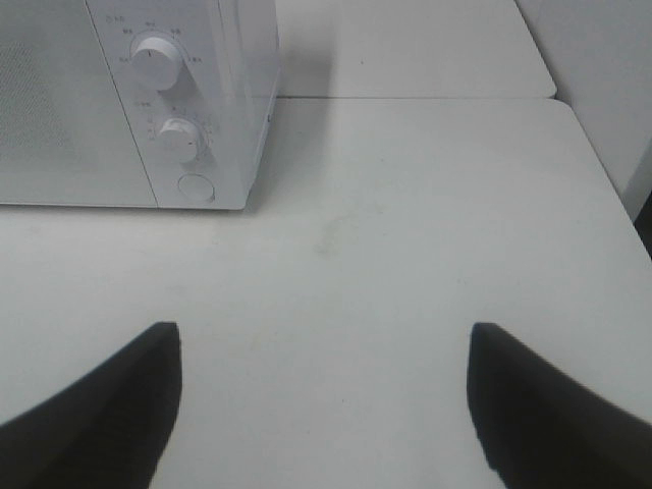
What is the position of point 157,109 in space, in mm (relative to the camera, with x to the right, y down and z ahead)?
(-150, -102, 454)

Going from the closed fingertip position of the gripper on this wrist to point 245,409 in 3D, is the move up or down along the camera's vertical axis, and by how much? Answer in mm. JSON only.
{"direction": "down", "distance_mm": 113}

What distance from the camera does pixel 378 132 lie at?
656 mm

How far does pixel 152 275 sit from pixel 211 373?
129 millimetres

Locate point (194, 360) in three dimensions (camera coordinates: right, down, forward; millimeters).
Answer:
(-111, 115, 431)

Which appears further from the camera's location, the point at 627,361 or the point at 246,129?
the point at 246,129

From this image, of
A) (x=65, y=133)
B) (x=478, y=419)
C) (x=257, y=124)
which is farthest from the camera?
(x=257, y=124)

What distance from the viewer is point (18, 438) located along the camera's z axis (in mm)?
70

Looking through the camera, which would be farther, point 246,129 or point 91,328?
point 246,129

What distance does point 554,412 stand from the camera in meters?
0.083

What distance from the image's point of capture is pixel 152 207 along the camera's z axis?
543 millimetres

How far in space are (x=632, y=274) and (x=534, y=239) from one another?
9.1 centimetres

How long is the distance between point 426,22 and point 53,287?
0.706 metres

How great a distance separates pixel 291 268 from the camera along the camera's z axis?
49.9 centimetres

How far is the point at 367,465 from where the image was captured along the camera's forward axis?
1.207 ft

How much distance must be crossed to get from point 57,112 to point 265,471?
14.06 inches

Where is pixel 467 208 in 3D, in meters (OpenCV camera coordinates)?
(0.154, -0.018, 0.556)

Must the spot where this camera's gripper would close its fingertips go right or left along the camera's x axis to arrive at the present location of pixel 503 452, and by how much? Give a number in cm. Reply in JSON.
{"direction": "right", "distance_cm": 3.5}

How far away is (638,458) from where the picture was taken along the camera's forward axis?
6.8 centimetres

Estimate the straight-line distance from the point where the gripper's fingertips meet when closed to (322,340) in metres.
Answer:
0.327

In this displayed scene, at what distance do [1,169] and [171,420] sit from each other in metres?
0.505

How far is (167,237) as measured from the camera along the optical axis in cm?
53.3

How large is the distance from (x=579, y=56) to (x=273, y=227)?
0.467m

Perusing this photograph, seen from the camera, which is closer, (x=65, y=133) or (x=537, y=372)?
(x=537, y=372)

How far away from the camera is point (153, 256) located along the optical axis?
20.28 inches

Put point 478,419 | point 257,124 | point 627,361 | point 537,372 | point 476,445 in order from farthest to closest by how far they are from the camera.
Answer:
point 257,124 > point 627,361 > point 476,445 > point 478,419 > point 537,372

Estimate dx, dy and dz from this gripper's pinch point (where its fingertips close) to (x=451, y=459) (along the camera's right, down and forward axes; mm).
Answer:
(90, 138, 248)
